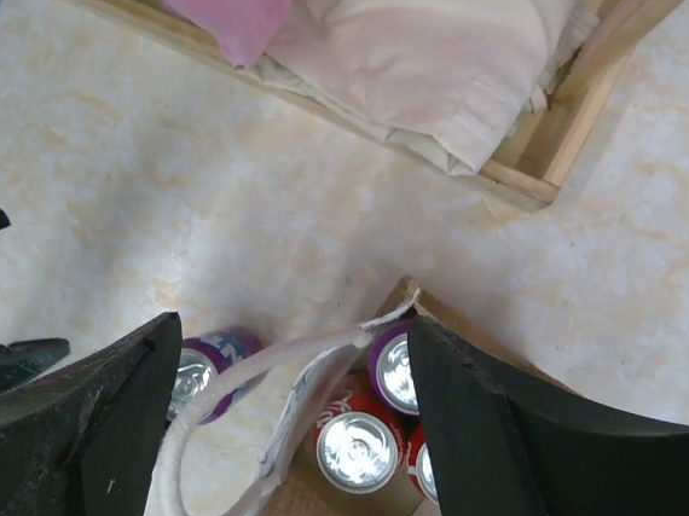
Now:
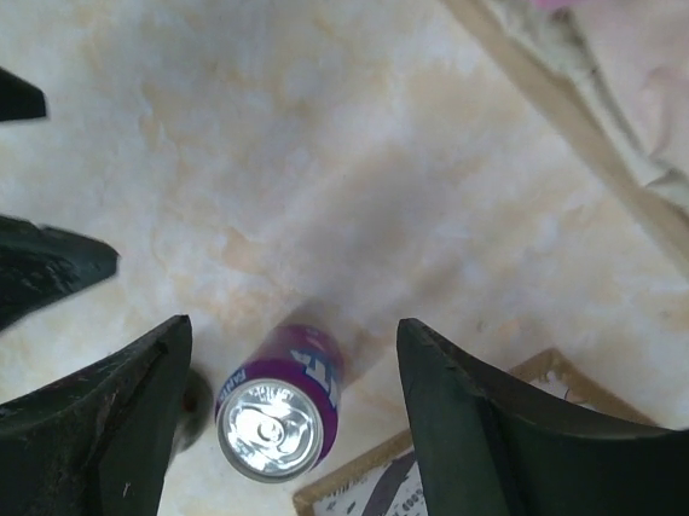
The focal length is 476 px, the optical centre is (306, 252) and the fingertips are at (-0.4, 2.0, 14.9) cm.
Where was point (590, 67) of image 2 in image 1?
[313, 84]
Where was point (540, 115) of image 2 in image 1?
[328, 122]
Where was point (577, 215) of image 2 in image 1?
[381, 177]
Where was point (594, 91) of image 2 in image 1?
[323, 97]
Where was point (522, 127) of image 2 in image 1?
[320, 134]
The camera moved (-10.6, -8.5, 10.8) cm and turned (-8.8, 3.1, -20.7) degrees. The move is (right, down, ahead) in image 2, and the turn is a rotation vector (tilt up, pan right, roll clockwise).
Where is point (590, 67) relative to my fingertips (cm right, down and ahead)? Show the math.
Same point in image 1: (313, 84)
Lens distortion: small
Corrected for the turn = (313, 84) rotated by (8.8, -3.1, 20.7) degrees = (364, 8)
Parallax in x = 364 - 590 = -226 px
Pixels from centre = 364 - 306 = 58 px
Depth = (focal length * move right - pixels from centre * move ahead) / parallax = (476 * (-10.6) - 58 * 10.8) / (-226) = (-5045.6 - 626.4) / (-226) = -5672 / (-226) = 25.1 cm
Right of the camera ~ 15.2 cm
Down from the camera ~ -10.0 cm
Offset = (right, down, depth) - fingertips = (15.2, -10.0, 25.1) - (-0.4, 2.0, 14.9) = (15.6, -12.0, 10.2) cm
Is that point where the fingertips would close? no
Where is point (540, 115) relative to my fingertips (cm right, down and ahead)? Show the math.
Same point in image 1: (328, 122)
Lens distortion: small
Corrected for the turn = (328, 122) rotated by (8.8, -3.1, 20.7) degrees = (364, 54)
Parallax in x = 364 - 540 = -176 px
Pixels from centre = 364 - 306 = 58 px
Depth = (focal length * move right - pixels from centre * move ahead) / parallax = (476 * (-10.6) - 58 * 10.8) / (-176) = (-5045.6 - 626.4) / (-176) = -5672 / (-176) = 32.2 cm
Right of the camera ~ 16.1 cm
Down from the camera ~ -9.5 cm
Offset = (right, down, depth) - fingertips = (16.1, -9.5, 32.2) - (-0.4, 2.0, 14.9) = (16.5, -11.5, 17.3) cm
Is that point where the fingertips would close? no
